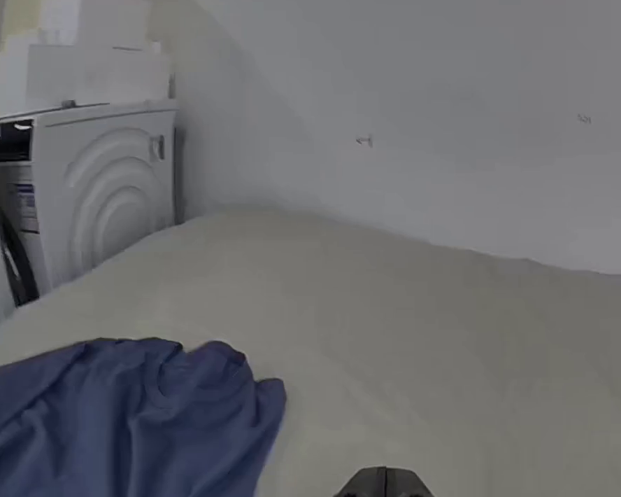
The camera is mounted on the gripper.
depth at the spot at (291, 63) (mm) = 1173
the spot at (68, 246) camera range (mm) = 848
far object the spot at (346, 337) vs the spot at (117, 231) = spot at (117, 231)
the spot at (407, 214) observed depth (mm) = 1211
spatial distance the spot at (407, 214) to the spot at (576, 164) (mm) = 558
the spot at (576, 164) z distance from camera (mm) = 1004
